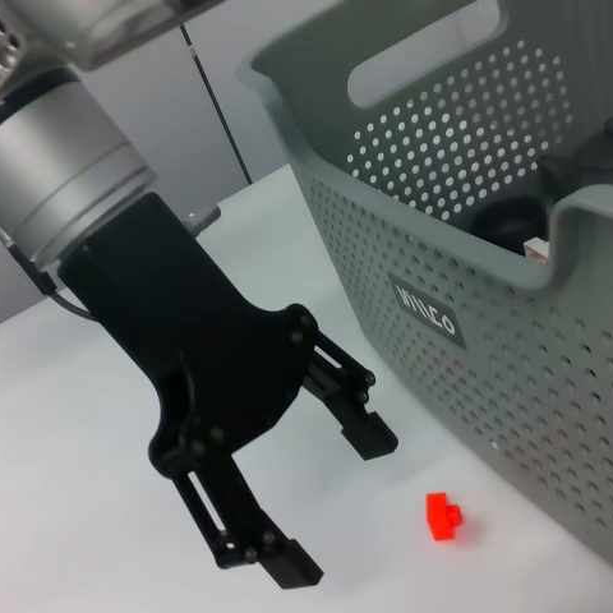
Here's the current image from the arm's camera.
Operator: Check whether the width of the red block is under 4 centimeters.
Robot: Yep.
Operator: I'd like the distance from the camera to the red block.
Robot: Looks like 36.1 centimeters.
